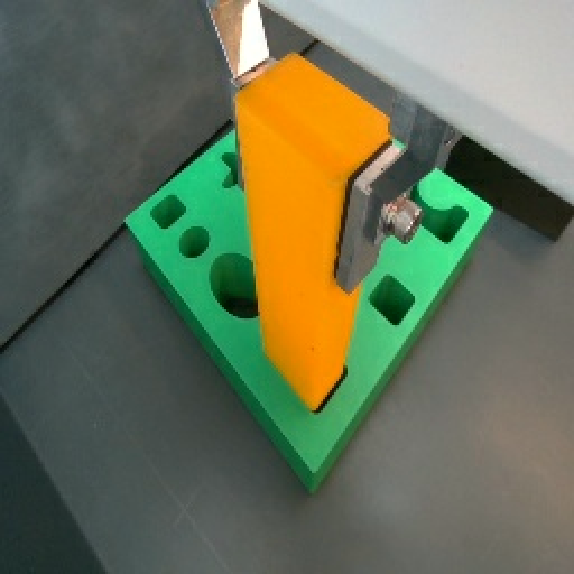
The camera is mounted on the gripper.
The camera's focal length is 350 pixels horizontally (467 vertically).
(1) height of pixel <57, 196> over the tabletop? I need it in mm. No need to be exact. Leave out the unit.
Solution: 46
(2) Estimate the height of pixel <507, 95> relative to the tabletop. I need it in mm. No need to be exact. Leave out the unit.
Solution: 232
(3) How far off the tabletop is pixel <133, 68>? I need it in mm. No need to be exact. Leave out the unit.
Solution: 75
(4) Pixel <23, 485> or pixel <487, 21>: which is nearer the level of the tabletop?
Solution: pixel <23, 485>
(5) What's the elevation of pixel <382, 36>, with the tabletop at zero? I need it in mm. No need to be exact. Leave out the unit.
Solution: 232
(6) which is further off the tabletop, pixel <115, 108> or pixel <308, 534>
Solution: pixel <115, 108>
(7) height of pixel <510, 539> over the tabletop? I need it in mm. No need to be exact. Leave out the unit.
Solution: 0
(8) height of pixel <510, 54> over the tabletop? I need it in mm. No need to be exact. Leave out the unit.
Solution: 236
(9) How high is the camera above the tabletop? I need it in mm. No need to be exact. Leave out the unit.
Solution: 268
